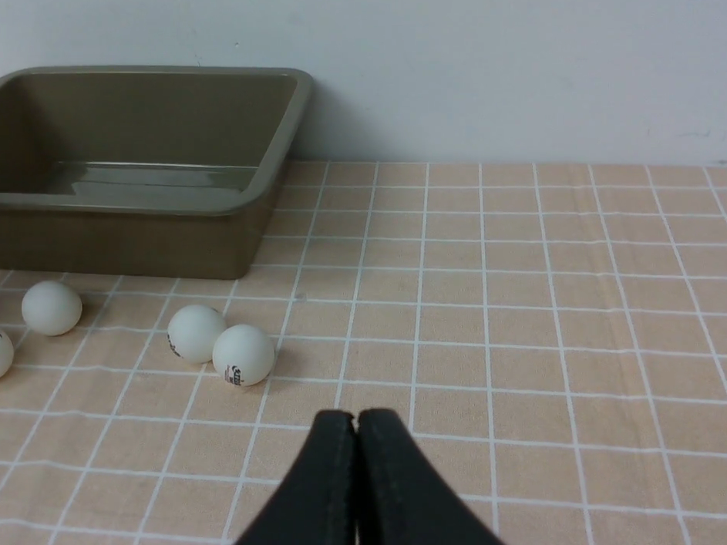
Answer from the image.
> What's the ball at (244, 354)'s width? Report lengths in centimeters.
About 3.9 cm
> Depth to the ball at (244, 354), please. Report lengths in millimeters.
About 443 mm
